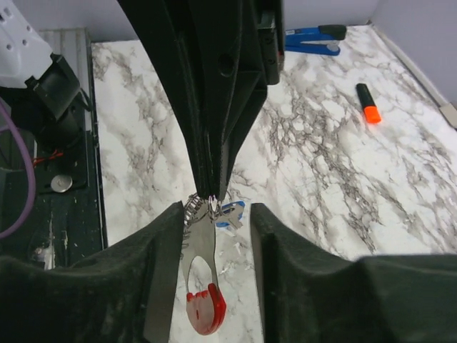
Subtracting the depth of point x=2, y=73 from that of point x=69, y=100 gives 7.6 cm.
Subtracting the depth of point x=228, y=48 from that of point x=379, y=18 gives 65.2 cm.
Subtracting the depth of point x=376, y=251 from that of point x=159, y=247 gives -34.1 cm.
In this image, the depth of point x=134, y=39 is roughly 64.4 cm.
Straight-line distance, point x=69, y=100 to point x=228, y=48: 34.3 cm.
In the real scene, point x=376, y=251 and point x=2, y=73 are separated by 54.3 cm, point to point.
